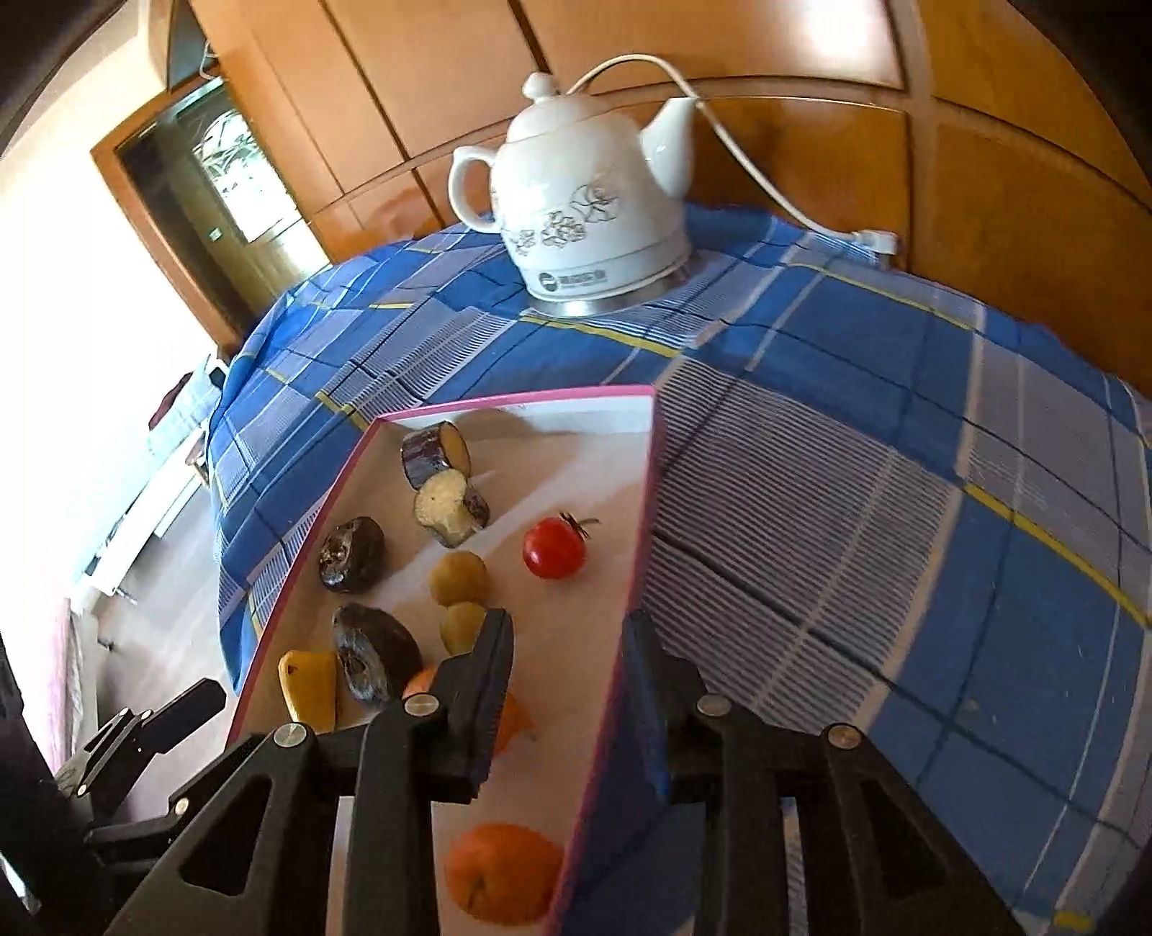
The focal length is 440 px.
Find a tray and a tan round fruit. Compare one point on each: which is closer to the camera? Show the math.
Tray: pixel (577, 453), depth ≈ 22.9 cm
Tan round fruit: pixel (458, 579), depth ≈ 18.4 cm
Comparison: 18.4 < 22.9
Closer to the camera: tan round fruit
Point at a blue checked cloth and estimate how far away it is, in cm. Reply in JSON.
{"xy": [906, 515], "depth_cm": 15.6}
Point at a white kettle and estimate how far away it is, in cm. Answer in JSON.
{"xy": [590, 190], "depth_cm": 24.0}
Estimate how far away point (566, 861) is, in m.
0.10
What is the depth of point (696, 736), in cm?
7.3
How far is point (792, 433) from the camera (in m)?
0.20
